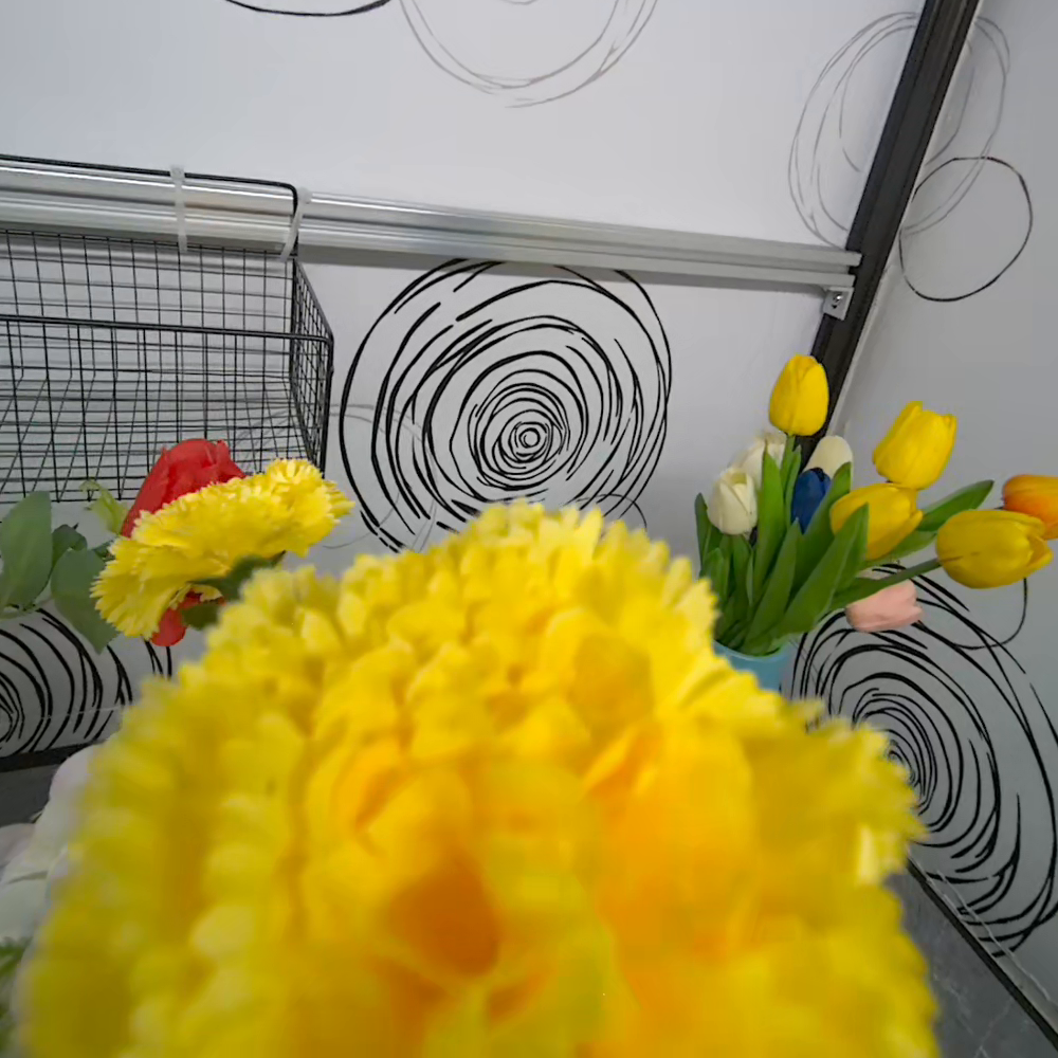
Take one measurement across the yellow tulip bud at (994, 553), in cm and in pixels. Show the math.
Physical size ≈ 3.2 cm
Edges: (994, 510), (994, 587)
Size in pixels = 587 − 510 = 77 px
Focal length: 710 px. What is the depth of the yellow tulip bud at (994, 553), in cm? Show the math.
Distance from the camera = focal length × physical size / size in pixels = 710 × 3.2 / 77 = 29.5 cm
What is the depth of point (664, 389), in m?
0.694
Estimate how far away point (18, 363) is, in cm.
46.5
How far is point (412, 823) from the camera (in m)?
0.067
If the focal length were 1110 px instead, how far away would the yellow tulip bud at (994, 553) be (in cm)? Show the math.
Distance from the camera = focal length × physical size / size in pixels = 1110 × 3.2 / 77 = 46.1 cm
